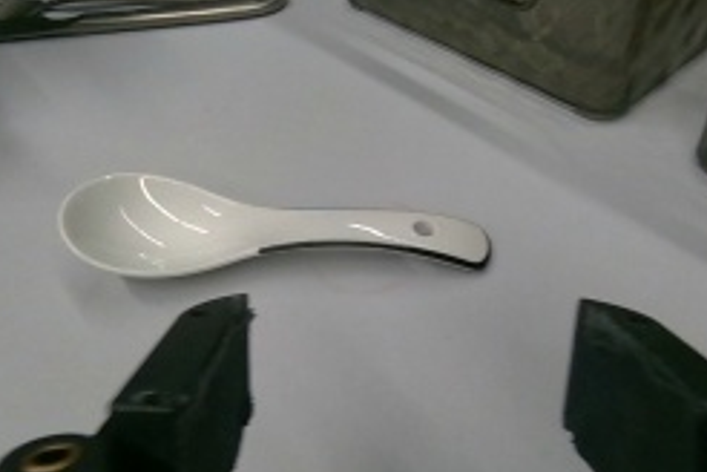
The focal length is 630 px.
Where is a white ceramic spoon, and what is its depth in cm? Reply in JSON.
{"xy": [228, 231], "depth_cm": 20.7}
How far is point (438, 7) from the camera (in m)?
0.244
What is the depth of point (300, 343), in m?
0.180
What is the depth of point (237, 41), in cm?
29.0
